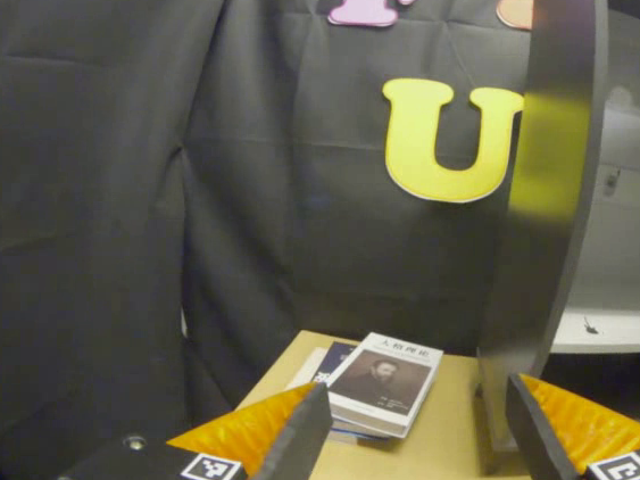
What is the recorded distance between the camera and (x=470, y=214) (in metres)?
0.802

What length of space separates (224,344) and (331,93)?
0.851 meters

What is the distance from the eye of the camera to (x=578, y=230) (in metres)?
0.302

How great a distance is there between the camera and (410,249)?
86.1cm

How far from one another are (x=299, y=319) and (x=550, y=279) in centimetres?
73.6

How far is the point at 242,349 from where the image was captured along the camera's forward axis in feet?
3.440

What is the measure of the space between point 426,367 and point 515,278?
0.288 m

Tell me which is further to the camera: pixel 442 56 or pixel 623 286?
pixel 442 56

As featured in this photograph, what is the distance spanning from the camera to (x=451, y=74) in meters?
0.725

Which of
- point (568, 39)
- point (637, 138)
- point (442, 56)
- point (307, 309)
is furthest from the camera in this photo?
point (307, 309)

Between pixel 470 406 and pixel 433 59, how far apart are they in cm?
90.5

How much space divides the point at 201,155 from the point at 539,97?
31.78 inches

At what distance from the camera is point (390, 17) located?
73.6cm

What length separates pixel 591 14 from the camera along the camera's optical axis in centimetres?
24.3

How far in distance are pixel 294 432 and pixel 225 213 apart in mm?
877

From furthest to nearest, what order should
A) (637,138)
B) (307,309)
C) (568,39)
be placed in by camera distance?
1. (307,309)
2. (637,138)
3. (568,39)

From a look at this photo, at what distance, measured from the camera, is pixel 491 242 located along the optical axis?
2.649ft

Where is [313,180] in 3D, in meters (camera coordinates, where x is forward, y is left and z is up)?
(0.865, 0.019, 0.161)

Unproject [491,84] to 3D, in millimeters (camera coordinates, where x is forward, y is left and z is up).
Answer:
(710, -385, 417)

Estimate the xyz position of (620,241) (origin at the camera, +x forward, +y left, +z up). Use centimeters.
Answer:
(52.6, -56.9, -1.5)

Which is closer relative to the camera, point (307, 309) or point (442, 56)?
point (442, 56)

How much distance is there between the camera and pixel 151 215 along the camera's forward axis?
83.2 centimetres

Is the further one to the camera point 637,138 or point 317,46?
point 317,46
